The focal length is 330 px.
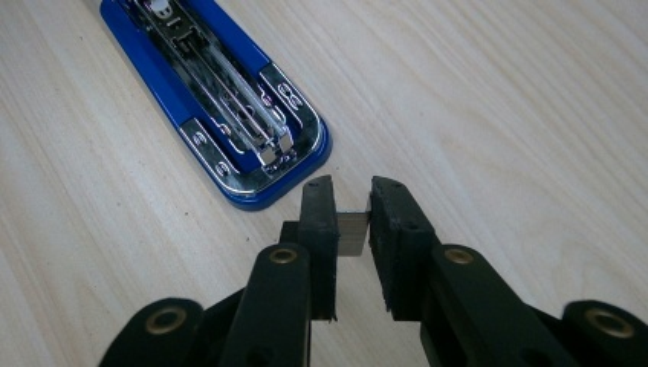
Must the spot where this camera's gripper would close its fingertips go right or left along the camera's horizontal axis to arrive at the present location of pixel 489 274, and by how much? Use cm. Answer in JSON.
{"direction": "right", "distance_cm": 2.4}

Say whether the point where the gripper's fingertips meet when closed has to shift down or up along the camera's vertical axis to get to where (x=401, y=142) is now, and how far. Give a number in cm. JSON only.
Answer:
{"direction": "up", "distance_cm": 2.6}

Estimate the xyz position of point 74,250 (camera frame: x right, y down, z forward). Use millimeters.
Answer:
(-114, 30, 150)

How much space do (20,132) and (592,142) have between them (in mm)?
284

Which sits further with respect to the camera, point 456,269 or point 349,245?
point 349,245

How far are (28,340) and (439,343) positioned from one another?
0.171m

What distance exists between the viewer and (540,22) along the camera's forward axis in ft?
0.593

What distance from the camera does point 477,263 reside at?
2.73 inches

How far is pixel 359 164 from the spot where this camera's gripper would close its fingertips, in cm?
5.2

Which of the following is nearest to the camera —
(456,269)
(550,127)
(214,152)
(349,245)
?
(456,269)

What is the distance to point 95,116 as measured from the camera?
6.43 inches

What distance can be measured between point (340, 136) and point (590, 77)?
0.451ft

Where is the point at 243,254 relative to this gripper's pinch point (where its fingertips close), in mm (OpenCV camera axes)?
(-45, 26, 39)

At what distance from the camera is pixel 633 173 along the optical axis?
16.3 centimetres

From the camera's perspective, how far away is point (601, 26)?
0.593ft

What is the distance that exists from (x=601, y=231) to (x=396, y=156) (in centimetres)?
10.3

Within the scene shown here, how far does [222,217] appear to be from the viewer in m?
0.154

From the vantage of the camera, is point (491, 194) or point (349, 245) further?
point (491, 194)

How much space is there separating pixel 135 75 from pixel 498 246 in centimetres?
19.7

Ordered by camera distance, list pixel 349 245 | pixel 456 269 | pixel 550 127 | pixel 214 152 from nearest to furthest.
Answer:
pixel 456 269
pixel 349 245
pixel 214 152
pixel 550 127

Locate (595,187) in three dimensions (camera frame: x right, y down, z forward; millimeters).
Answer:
(133, 2, 161)

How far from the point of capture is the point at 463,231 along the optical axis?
15.5 centimetres

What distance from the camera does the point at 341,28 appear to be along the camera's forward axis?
177mm

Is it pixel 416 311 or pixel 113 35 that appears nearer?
pixel 416 311

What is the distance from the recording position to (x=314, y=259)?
77mm

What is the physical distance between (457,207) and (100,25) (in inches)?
8.11

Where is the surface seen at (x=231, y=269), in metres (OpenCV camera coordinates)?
(-0.041, 0.039, 0.149)
